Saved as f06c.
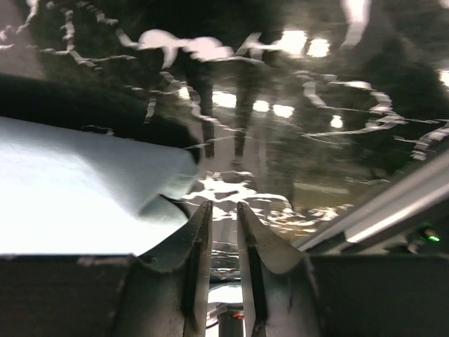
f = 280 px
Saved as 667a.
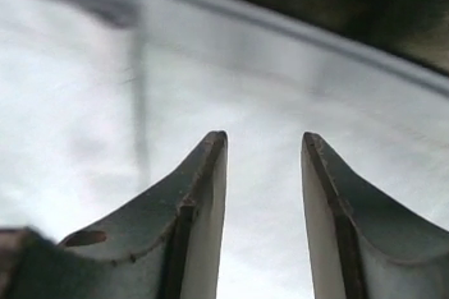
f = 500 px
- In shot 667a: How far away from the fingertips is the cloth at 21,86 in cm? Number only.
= 10.7
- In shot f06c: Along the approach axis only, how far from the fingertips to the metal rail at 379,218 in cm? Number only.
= 2.9
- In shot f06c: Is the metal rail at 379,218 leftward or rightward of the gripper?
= right
